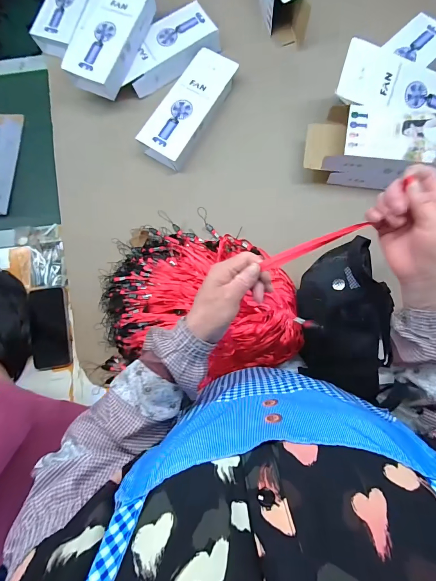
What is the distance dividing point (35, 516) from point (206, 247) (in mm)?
464

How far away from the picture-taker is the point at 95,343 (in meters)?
0.647

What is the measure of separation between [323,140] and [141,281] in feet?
1.429

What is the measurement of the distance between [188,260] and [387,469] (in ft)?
1.502

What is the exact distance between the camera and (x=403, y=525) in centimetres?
19.0

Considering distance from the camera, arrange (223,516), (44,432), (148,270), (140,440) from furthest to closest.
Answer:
(148,270)
(44,432)
(140,440)
(223,516)

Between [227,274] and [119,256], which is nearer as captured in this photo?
[227,274]

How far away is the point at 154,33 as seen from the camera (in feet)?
2.116

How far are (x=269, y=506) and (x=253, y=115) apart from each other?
0.679 m

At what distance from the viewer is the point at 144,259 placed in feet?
2.044

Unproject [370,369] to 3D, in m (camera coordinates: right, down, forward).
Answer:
(0.277, 0.141, 0.555)

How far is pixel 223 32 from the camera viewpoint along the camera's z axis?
66.1 centimetres

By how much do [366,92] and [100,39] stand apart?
0.527 metres

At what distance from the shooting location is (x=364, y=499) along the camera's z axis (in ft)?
0.677

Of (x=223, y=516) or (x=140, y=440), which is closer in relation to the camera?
(x=223, y=516)

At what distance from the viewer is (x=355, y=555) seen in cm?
18.3

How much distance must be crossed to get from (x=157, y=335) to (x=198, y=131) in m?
0.476

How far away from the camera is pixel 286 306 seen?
0.557 meters

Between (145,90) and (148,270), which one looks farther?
(145,90)

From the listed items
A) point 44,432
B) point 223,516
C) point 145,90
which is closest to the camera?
point 223,516

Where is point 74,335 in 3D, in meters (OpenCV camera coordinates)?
(-0.294, 0.091, 0.665)

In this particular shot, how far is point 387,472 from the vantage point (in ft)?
0.725

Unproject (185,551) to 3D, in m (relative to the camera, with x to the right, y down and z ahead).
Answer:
(-0.019, 0.156, 0.197)
